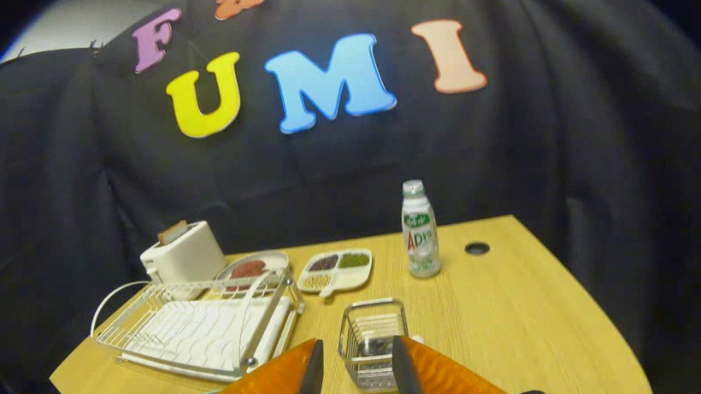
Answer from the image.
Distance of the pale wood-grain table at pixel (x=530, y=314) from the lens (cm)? The depth is 31.6 cm.
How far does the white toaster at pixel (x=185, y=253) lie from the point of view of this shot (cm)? Approximately 59.3 cm.
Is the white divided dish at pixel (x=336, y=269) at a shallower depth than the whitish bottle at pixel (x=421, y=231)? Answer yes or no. no
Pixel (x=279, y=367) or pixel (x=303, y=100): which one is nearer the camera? The closer one is pixel (x=279, y=367).
